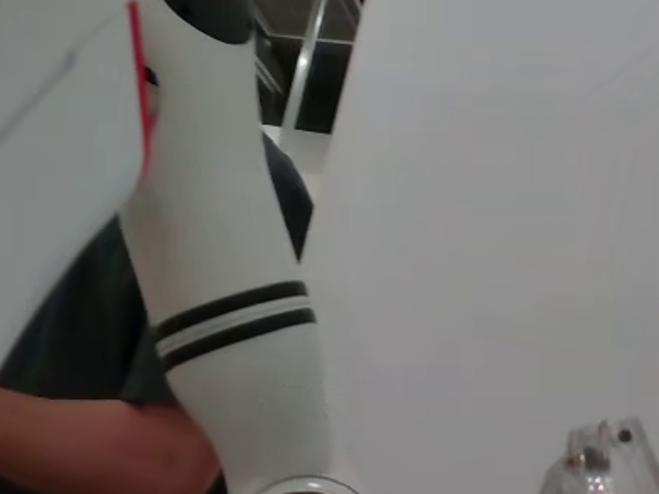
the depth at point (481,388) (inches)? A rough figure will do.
Roughly 30 in
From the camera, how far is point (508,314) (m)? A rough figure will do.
Roughly 0.77 m
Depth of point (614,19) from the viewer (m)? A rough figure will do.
Roughly 0.81 m
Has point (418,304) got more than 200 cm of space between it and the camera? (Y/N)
N
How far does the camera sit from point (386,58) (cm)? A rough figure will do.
Roughly 84 cm
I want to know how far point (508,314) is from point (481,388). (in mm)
Roughly 60 mm
